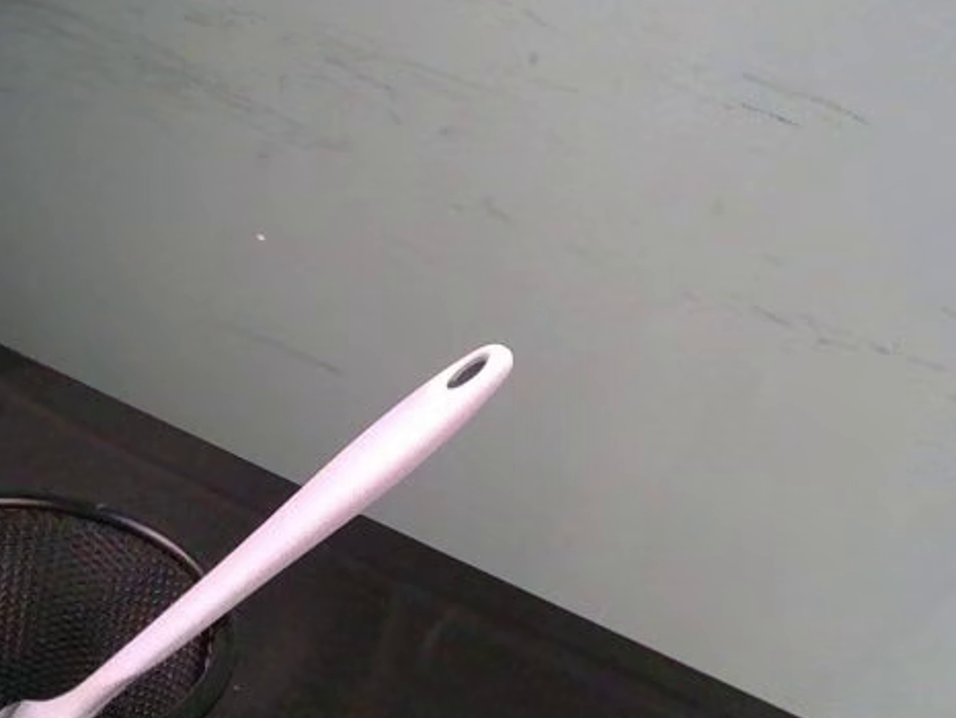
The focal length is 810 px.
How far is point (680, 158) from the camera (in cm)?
61.3
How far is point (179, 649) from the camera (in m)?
0.192
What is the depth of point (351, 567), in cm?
39.7
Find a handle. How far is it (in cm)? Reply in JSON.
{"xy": [429, 417], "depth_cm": 17.6}
